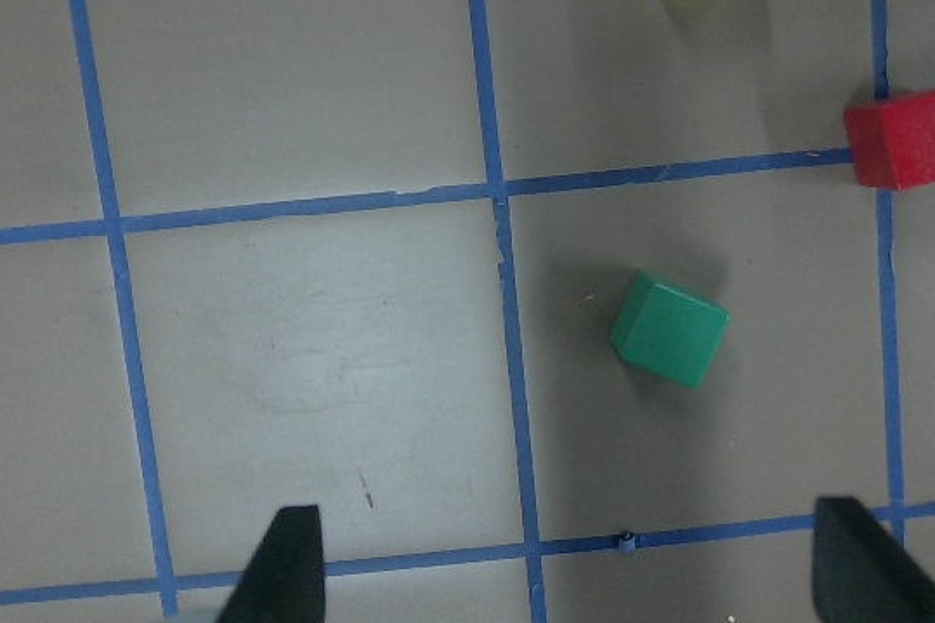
Getting the TCP in line with the red block at pixel x=913, y=141 takes 22 cm to the right and 8 cm up.
Along where the gripper points, the separation between its tips and the red block at pixel x=913, y=141 is 30 cm.
